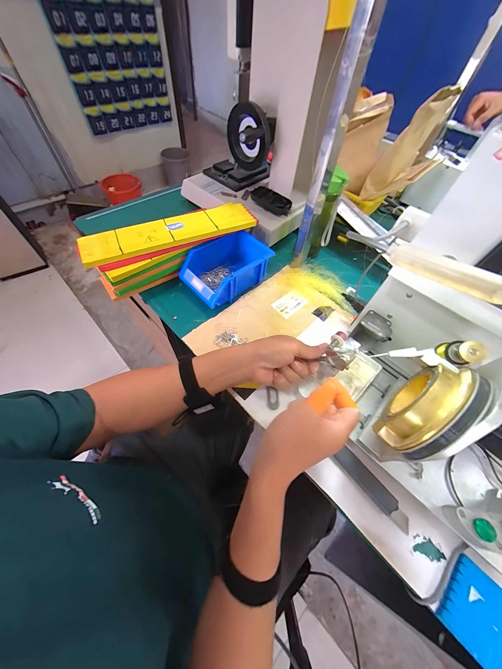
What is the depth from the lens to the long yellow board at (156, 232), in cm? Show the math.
Opposite edges: (79, 254), (252, 214)
Real size parallel to the image plane ≈ 37.8 cm
Size in pixels = √((252 - 79)² + (254 - 214)²) = 178 px
Focal length ≈ 230 px
Depth = focal length × real size / size in pixels = 230 × 37.8 / 178 = 48.8 cm
